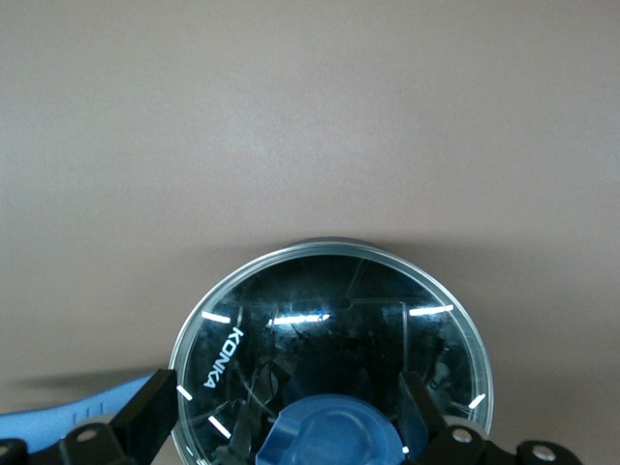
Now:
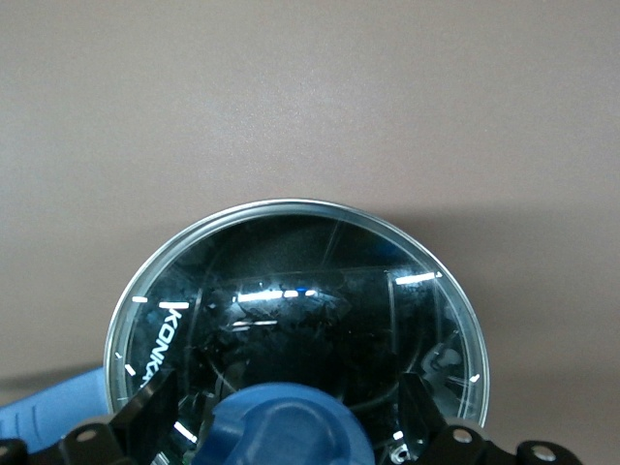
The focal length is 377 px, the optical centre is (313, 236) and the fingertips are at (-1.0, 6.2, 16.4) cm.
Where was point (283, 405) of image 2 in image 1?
[331, 413]
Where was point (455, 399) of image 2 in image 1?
[465, 411]
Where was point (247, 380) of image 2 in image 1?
[296, 391]
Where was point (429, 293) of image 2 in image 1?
[441, 319]
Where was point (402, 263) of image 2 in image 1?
[417, 293]
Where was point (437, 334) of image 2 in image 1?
[447, 354]
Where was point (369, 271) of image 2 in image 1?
[388, 299]
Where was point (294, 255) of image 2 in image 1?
[325, 283]
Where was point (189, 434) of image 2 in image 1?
[226, 432]
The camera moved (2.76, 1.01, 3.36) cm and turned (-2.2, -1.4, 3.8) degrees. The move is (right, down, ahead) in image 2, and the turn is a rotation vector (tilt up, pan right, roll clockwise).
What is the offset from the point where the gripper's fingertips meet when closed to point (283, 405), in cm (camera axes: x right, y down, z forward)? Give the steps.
Same point in image 1: (331, 413)
Lens distortion: small
Without the rotation = (331, 413) rotated by (2.2, 1.4, -3.8) degrees = (351, 394)
Shift in x = 351 − 283 = 68 px
Pixels from centre = 351 − 313 = 38 px
Depth = (focal length × move right − pixels from centre × move ahead) / shift = (377 × 2.76 − 38 × 3.36) / 68 = (1040.52 − 127.68) / 68 = 912.84 / 68 = 13.4 cm
Right of the camera = (x − centre x) × depth / focal length = (283 − 313) × 13.4 / 377 = -1.1 cm
Down from the camera = (y − centre y) × depth / focal length = (405 − 236) × 13.4 / 377 = 6.0 cm
Offset = (right, down, depth) − fingertips = (-1.1, 6.0, 13.4) − (-1.0, 6.2, 16.4) = (-0.1, -0.2, -3.0) cm
Is that point where the fingertips would close? maybe
